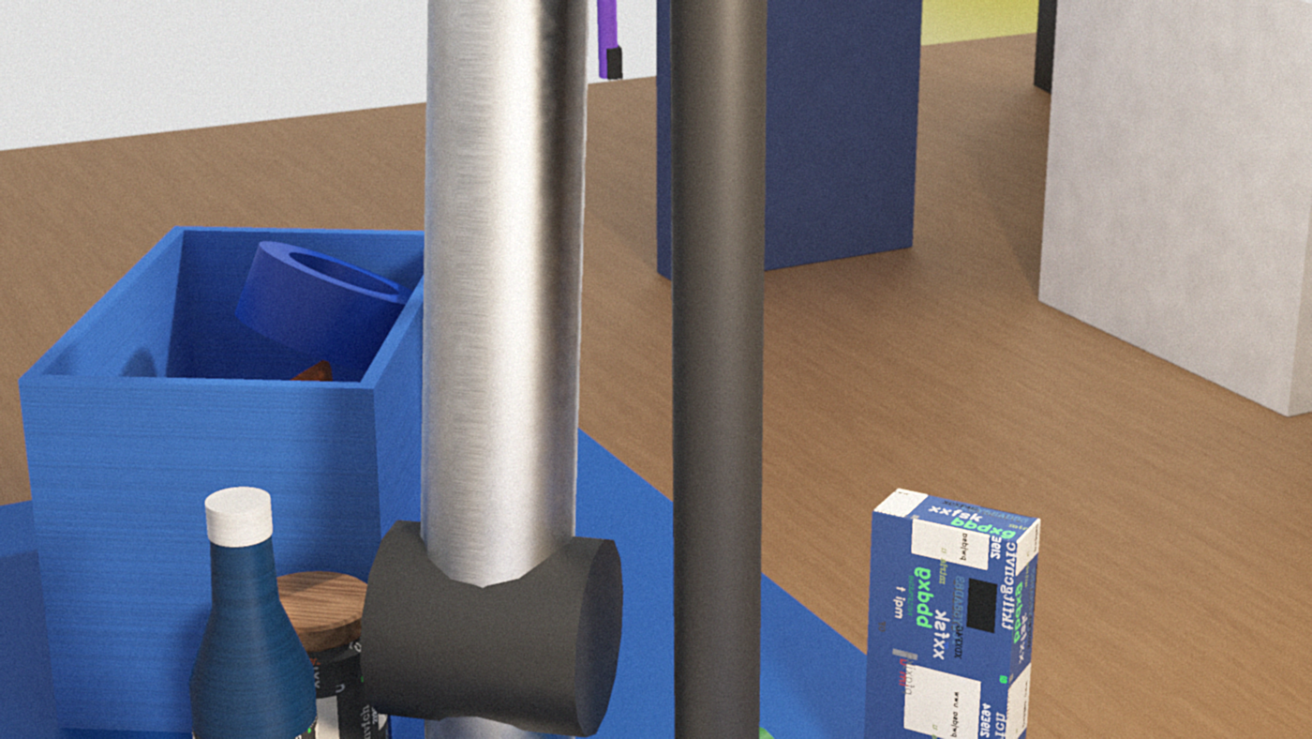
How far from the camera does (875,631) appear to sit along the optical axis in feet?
3.758

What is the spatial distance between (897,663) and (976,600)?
2.57 inches

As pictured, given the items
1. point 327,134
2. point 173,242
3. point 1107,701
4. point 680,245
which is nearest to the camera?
point 680,245

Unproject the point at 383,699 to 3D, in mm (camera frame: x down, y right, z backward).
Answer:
(165, -136, -1053)

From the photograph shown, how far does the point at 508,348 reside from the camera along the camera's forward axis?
1.011 m

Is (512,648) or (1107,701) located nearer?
(512,648)

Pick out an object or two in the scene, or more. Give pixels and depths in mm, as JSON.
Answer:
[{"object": "bottle", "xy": [248, 634], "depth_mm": 990}]

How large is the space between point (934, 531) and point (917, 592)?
38 mm

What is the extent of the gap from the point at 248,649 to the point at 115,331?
0.377 metres

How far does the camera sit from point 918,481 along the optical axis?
3.431 m

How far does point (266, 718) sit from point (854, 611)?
2.063 metres

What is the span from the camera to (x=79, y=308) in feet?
14.011

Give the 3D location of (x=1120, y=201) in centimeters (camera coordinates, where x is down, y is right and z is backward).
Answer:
(-32.0, 88.4, -400.0)

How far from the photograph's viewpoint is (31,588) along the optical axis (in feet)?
4.651

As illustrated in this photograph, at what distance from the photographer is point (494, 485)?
1024 millimetres

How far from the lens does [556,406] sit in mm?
1029

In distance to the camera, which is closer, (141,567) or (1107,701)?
(141,567)

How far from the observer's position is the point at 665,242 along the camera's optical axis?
173.54 inches
